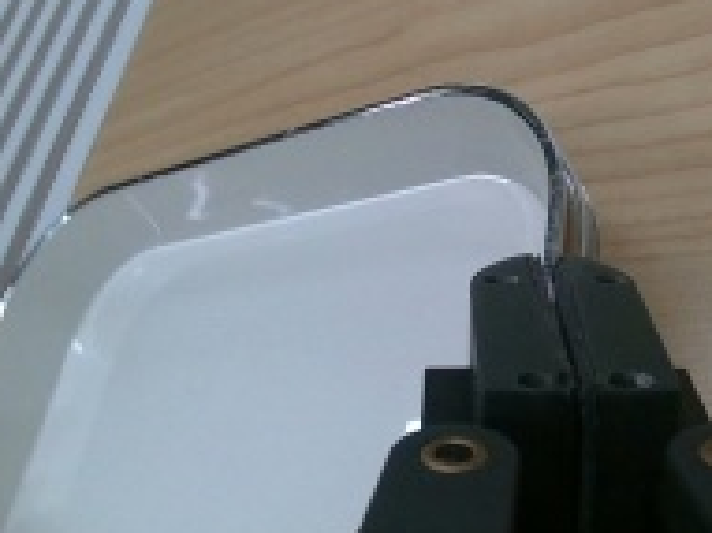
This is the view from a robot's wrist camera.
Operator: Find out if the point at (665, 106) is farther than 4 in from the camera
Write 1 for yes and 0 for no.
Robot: 1
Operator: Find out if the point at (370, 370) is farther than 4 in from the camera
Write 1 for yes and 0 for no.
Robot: 1
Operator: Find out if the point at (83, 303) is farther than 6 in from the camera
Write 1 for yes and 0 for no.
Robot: 1
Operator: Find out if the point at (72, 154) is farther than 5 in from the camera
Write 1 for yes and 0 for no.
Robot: 1
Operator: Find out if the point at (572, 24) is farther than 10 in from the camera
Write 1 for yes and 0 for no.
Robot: 0
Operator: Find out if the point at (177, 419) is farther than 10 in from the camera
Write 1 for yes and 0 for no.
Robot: 0
